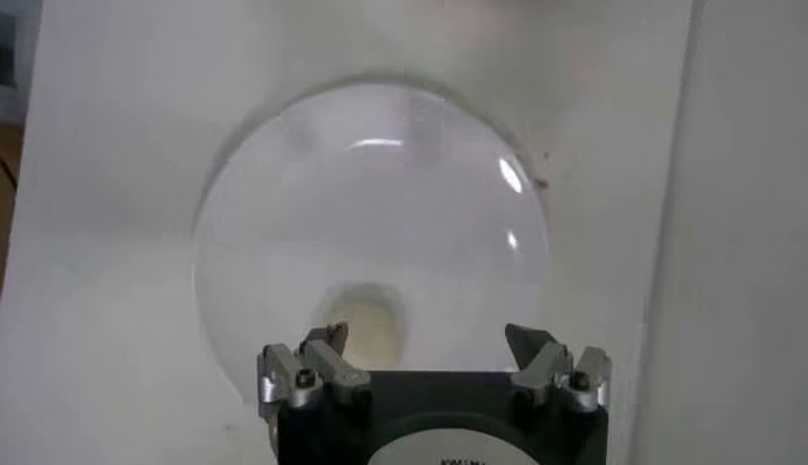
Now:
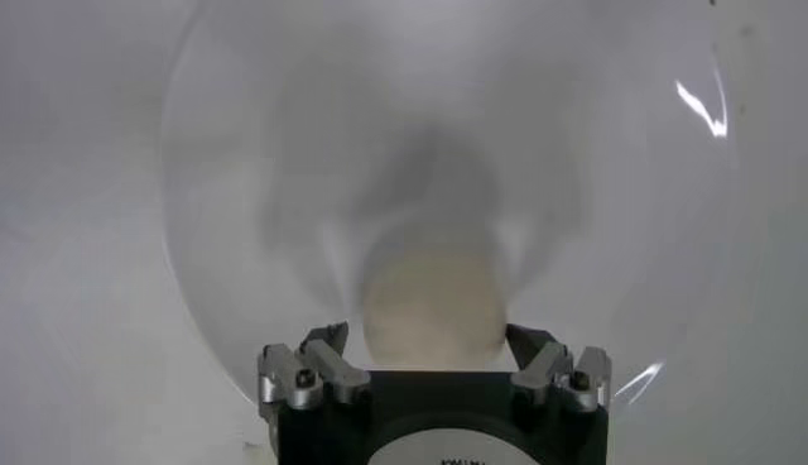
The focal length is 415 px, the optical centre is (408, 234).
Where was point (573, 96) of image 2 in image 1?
[448, 224]
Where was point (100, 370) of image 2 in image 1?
[128, 373]
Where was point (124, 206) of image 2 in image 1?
[160, 269]
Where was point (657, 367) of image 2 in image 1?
hidden
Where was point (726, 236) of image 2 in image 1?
[544, 316]
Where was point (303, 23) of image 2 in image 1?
[286, 173]
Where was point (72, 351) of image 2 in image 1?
[112, 359]
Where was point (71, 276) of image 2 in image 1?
[119, 310]
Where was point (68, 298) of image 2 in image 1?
[115, 324]
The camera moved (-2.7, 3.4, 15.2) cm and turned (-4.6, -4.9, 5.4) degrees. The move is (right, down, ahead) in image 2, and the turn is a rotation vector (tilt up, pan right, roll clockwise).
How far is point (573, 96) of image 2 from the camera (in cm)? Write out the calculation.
Match in image 1: (448, 224)
Lens distortion: small
With the camera's turn undone = (448, 224) rotated by (4.6, 4.9, -5.4) degrees = (482, 185)
Parallax in x = 482 − 573 = -91 px
Pixels from centre = 482 − 408 = 74 px
Depth = (focal length × move right − pixels from centre × move ahead) ÷ parallax = (415 × (-2.7) − 74 × 15.2) ÷ (-91) = (-1120.5 − 1124.8) ÷ (-91) = -2245.3 ÷ (-91) = 24.7 cm
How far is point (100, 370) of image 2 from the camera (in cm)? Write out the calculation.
Match in image 1: (128, 373)
Lens distortion: small
With the camera's turn undone = (128, 373) rotated by (4.6, 4.9, -5.4) degrees = (194, 353)
Parallax in x = 194 − 100 = 94 px
Pixels from centre = 194 − 408 = -214 px
Depth = (focal length × move right − pixels from centre × move ahead) ÷ parallax = (415 × (-2.7) − (-214) × 15.2) ÷ 94 = (-1120.5 − (-3252.8)) ÷ 94 = 2132.3 ÷ 94 = 22.7 cm
